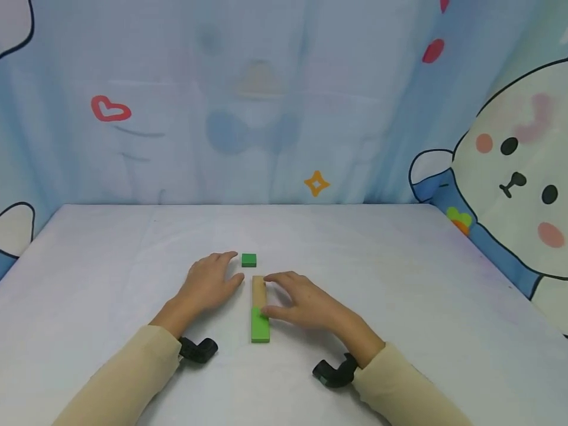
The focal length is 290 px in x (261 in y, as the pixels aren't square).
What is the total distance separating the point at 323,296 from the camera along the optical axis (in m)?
0.462

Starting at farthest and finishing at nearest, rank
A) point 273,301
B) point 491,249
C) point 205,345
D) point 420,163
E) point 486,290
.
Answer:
point 420,163, point 491,249, point 486,290, point 273,301, point 205,345

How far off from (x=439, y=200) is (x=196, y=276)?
28.28 inches

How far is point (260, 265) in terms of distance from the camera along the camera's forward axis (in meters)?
0.600

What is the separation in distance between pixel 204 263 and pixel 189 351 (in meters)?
0.174

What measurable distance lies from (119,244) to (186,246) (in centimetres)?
14.1

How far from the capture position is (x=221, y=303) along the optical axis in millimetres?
479

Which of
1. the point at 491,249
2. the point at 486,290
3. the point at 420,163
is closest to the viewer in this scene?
the point at 486,290

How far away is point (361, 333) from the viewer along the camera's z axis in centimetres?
40.4

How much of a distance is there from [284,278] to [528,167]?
558mm

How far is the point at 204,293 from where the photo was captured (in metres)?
0.455

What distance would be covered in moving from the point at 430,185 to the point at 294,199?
15.27 inches

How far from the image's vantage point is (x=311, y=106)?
2.001 ft

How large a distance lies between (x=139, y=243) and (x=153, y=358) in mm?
315

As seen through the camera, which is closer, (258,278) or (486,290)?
(258,278)

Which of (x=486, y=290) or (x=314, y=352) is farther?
(x=486, y=290)

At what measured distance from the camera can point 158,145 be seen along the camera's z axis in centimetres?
62.8

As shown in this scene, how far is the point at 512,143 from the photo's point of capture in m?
0.648

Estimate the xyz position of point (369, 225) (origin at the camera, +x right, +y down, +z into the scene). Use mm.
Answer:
(216, 36, 746)

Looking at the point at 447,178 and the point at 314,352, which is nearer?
the point at 314,352

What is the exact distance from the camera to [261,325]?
1.575 ft

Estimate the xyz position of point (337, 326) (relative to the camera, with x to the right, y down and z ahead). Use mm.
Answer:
(74, 177, 410)

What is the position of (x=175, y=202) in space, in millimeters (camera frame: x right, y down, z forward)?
(-284, -30, 746)
